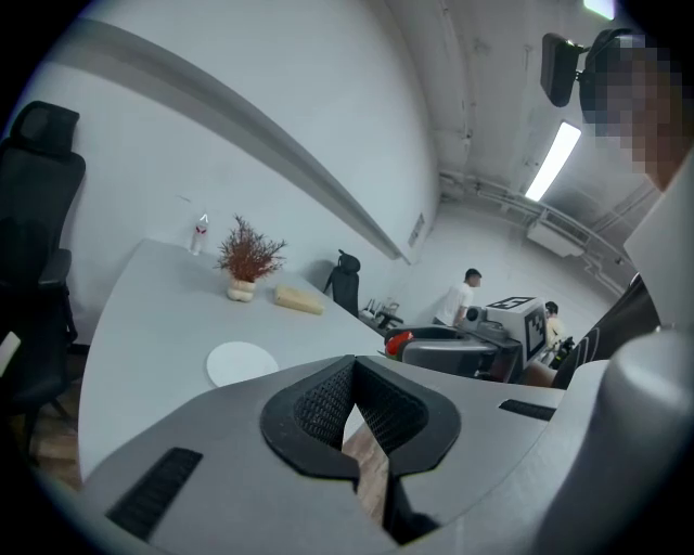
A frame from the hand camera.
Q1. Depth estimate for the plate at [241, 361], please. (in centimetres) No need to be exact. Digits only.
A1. 30

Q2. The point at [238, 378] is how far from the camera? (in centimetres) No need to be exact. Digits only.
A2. 26

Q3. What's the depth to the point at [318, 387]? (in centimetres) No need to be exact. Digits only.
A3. 7

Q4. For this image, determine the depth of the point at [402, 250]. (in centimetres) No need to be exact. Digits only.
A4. 251

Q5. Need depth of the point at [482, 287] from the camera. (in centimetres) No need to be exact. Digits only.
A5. 257

